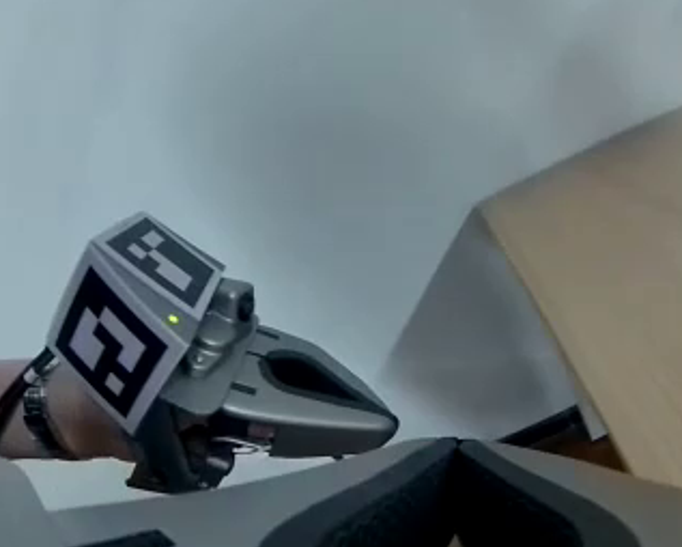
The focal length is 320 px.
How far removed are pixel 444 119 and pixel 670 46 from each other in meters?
0.359

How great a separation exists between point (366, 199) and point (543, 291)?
0.287 metres

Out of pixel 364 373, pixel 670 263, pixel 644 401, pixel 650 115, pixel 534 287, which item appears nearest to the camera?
pixel 644 401

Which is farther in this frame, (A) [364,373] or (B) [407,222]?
(A) [364,373]

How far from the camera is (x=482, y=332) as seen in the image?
1.834 feet

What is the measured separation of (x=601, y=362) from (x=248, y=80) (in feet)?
1.614

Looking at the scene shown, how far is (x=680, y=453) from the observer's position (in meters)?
0.091

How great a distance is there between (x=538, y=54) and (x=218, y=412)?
48.1cm

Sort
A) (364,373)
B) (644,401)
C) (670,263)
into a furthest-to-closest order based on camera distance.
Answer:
(364,373)
(670,263)
(644,401)

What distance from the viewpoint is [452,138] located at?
0.395 meters

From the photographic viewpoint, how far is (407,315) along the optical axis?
558 mm

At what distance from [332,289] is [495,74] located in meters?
0.401

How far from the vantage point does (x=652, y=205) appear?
20.8 cm

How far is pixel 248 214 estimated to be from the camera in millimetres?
507

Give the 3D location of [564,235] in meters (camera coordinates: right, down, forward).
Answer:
(0.217, -0.040, 0.267)

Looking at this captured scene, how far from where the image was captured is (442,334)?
1.879ft

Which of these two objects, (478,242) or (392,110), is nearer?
(392,110)

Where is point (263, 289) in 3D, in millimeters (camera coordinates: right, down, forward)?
(-130, 26, 574)

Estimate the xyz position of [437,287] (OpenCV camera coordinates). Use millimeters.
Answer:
(156, 23, 519)

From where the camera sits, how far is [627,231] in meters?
0.214

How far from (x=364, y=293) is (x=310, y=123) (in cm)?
27.2

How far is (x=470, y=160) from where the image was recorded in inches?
15.89

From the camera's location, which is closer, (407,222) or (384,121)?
(384,121)
